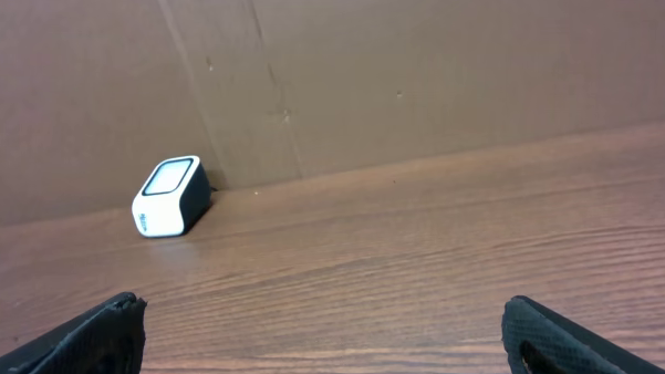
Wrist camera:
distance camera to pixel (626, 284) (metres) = 0.30
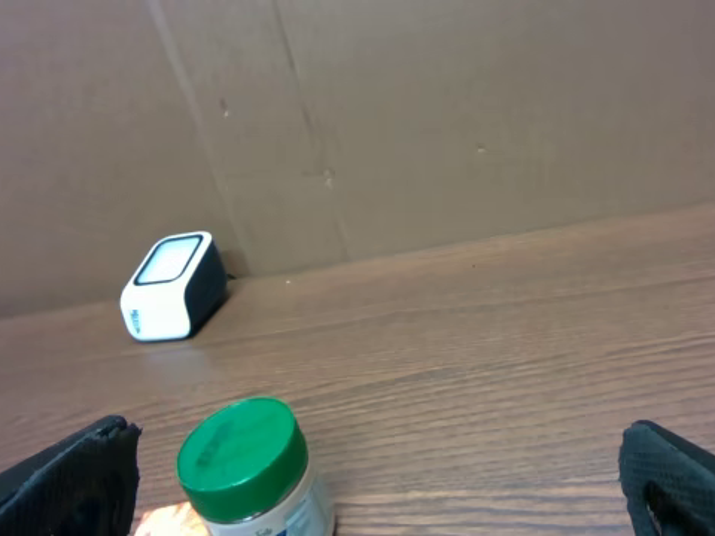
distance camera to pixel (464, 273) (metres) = 0.55
